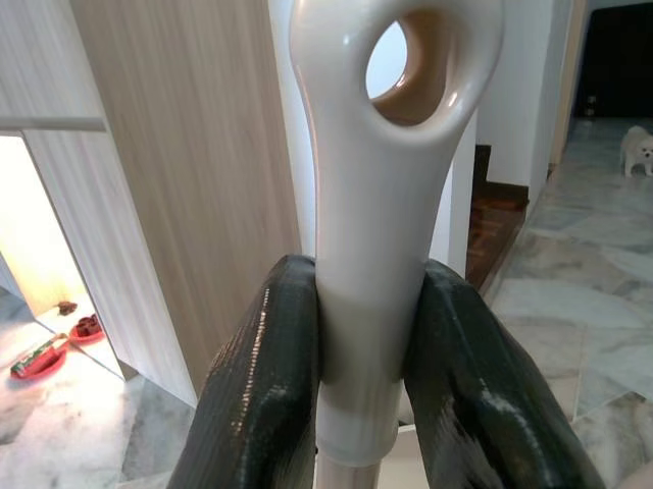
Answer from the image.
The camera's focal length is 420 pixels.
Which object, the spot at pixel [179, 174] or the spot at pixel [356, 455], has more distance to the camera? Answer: the spot at pixel [179, 174]
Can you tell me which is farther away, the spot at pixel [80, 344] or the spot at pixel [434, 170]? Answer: the spot at pixel [80, 344]
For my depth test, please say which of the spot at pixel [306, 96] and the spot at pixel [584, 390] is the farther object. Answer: the spot at pixel [584, 390]
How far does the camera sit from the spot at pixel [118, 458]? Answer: 1019 millimeters
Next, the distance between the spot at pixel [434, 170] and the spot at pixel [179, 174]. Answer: 844 millimeters
